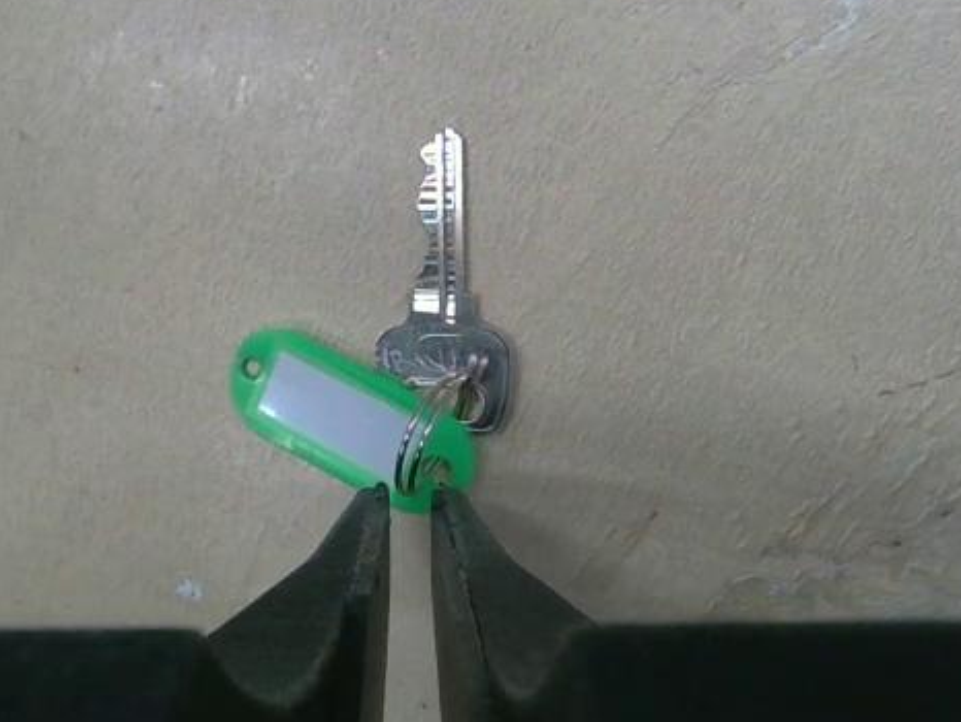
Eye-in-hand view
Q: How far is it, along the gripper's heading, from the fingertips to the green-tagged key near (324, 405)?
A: 0.8 in
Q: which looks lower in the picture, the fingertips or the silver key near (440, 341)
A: The fingertips
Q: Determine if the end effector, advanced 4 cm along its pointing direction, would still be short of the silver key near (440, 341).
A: No
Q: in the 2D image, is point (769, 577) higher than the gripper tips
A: No
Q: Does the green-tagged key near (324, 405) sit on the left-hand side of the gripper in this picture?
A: Yes
